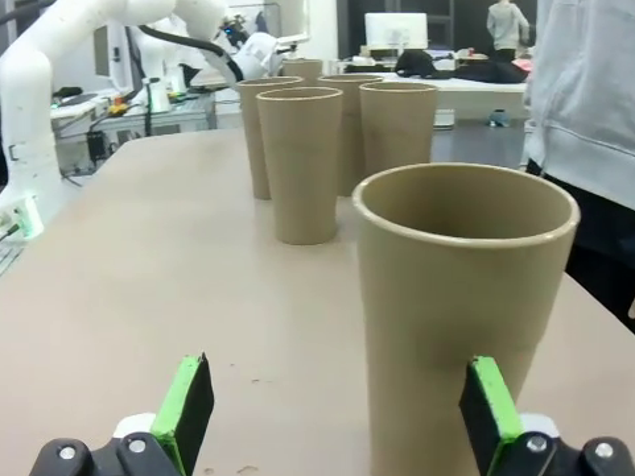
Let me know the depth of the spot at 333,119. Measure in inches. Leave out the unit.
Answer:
18.0
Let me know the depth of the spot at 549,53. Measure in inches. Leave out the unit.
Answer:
24.4
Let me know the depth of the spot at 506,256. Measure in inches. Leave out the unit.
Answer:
5.5
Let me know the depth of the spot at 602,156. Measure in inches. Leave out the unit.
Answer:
22.7
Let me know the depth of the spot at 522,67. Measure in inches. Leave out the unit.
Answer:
80.7
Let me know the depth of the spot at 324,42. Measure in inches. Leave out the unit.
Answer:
216.9
